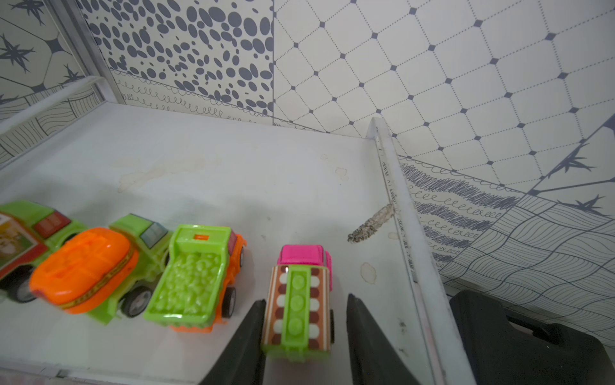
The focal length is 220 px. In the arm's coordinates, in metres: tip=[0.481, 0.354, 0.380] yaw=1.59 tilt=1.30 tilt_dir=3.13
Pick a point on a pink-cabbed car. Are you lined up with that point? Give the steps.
Pink-cabbed car: at (300, 300)
Going straight down, the gripper lands at: (305, 311)
Gap right in the picture ≈ -0.004 m
Gap up in the picture ≈ -0.002 m
Picture right, in the arm's axes = (cos(yaw), sin(yaw)) = (cos(1.59), sin(1.59)) = (-0.019, 1.000)
Picture up, in the arm's axes = (-sin(yaw), cos(yaw)) = (-1.000, -0.019)
Move = gap right × picture right + gap up × picture up = -0.004 × (-0.019, 1.000) + (-0.002) × (-1.000, -0.019) = (0.002, -0.004) m
Target = tip + move = (0.481, 0.354) + (0.002, -0.004) = (0.483, 0.350) m
Distance to move = √(0.002² + (-0.004)²) = 0.004 m
Lined up (within 0.02 m)? 0.004 < 0.02, so yes
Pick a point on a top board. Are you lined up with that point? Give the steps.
Top board: at (233, 173)
Going straight down, the gripper lands at: (305, 311)
Gap right in the picture ≈ -0.058 m
Gap up in the picture ≈ 0.101 m
Picture right, in the arm's axes = (cos(yaw), sin(yaw)) = (cos(1.59), sin(1.59)) = (-0.019, 1.000)
Picture up, in the arm's axes = (-sin(yaw), cos(yaw)) = (-1.000, -0.019)
Move = gap right × picture right + gap up × picture up = -0.058 × (-0.019, 1.000) + 0.101 × (-1.000, -0.019) = (-0.100, -0.060) m
Target = tip + move = (0.481, 0.354) + (-0.100, -0.060) = (0.381, 0.294) m
Distance to move = √((-0.100)² + (-0.060)²) = 0.117 m
Lined up (within 0.02 m)? 0.117 ≥ 0.02, so no
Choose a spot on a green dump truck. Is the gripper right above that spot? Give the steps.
Green dump truck: at (195, 277)
Going straight down, the gripper lands at: (305, 311)
Gap right in the picture ≈ -0.048 m
Gap up in the picture ≈ 0.007 m
Picture right, in the arm's axes = (cos(yaw), sin(yaw)) = (cos(1.59), sin(1.59)) = (-0.019, 1.000)
Picture up, in the arm's axes = (-sin(yaw), cos(yaw)) = (-1.000, -0.019)
Move = gap right × picture right + gap up × picture up = -0.048 × (-0.019, 1.000) + 0.007 × (-1.000, -0.019) = (-0.006, -0.048) m
Target = tip + move = (0.481, 0.354) + (-0.006, -0.048) = (0.475, 0.306) m
Distance to move = √((-0.006)² + (-0.048)²) = 0.048 m
Lined up (within 0.02 m)? 0.048 ≥ 0.02, so no
